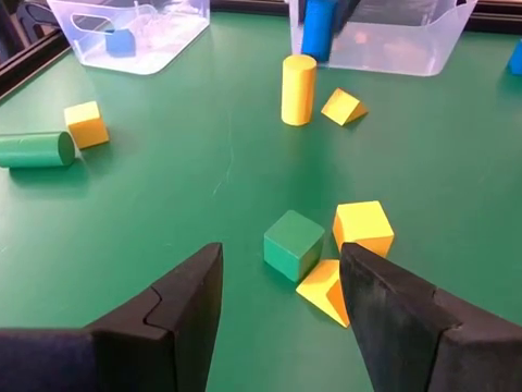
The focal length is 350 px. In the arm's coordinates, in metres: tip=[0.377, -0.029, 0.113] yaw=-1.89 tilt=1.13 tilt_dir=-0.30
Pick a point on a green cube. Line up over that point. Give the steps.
Green cube: at (294, 242)
Where the gripper would land: (280, 387)
Offset right in the image ≈ 0.012 m
Offset up in the image ≈ 0.075 m
Image right, in the arm's axes = (cos(yaw), sin(yaw)) = (cos(-1.89), sin(-1.89)) = (-0.314, -0.949)
Image up, in the arm's axes = (-sin(yaw), cos(yaw)) = (0.949, -0.314)
Move = offset right × image right + offset up × image up = 0.012 × (-0.314, -0.949) + 0.075 × (0.949, -0.314) = (0.067, -0.035) m
New position = tip + move = (0.377, -0.029) + (0.067, -0.035) = (0.444, -0.064) m
Length of the move = √(0.067² + (-0.035)²) = 0.076 m
Lined up to begin with (within 0.02 m)? 0.076 ≥ 0.02, so no
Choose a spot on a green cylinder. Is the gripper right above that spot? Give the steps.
Green cylinder: at (32, 149)
Where the gripper would land: (280, 387)
Offset right in the image ≈ -0.211 m
Offset up in the image ≈ 0.186 m
Image right, in the arm's axes = (cos(yaw), sin(yaw)) = (cos(-1.89), sin(-1.89)) = (-0.314, -0.949)
Image up, in the arm's axes = (-sin(yaw), cos(yaw)) = (0.949, -0.314)
Move = offset right × image right + offset up × image up = -0.211 × (-0.314, -0.949) + 0.186 × (0.949, -0.314) = (0.243, 0.142) m
New position = tip + move = (0.377, -0.029) + (0.243, 0.142) = (0.620, 0.113) m
Length of the move = √(0.243² + 0.142²) = 0.281 m
Lined up (within 0.02 m)? 0.281 ≥ 0.02, so no
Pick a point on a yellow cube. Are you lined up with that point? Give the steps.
Yellow cube: at (362, 228)
Where the gripper would land: (280, 387)
Offset right in the image ≈ 0.057 m
Offset up in the image ≈ 0.085 m
Image right, in the arm's axes = (cos(yaw), sin(yaw)) = (cos(-1.89), sin(-1.89)) = (-0.314, -0.949)
Image up, in the arm's axes = (-sin(yaw), cos(yaw)) = (0.949, -0.314)
Move = offset right × image right + offset up × image up = 0.057 × (-0.314, -0.949) + 0.085 × (0.949, -0.314) = (0.063, -0.081) m
New position = tip + move = (0.377, -0.029) + (0.063, -0.081) = (0.440, -0.110) m
Length of the move = √(0.063² + (-0.081)²) = 0.103 m
Lined up (within 0.02 m)? 0.103 ≥ 0.02, so no
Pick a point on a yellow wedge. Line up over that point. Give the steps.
Yellow wedge: at (326, 293)
Where the gripper would land: (280, 387)
Offset right in the image ≈ 0.030 m
Offset up in the image ≈ 0.047 m
Image right, in the arm's axes = (cos(yaw), sin(yaw)) = (cos(-1.89), sin(-1.89)) = (-0.314, -0.949)
Image up, in the arm's axes = (-sin(yaw), cos(yaw)) = (0.949, -0.314)
Move = offset right × image right + offset up × image up = 0.030 × (-0.314, -0.949) + 0.047 × (0.949, -0.314) = (0.035, -0.043) m
New position = tip + move = (0.377, -0.029) + (0.035, -0.043) = (0.412, -0.072) m
Length of the move = √(0.035² + (-0.043)²) = 0.055 m
Lined up to begin with (within 0.02 m)? 0.055 ≥ 0.02, so no
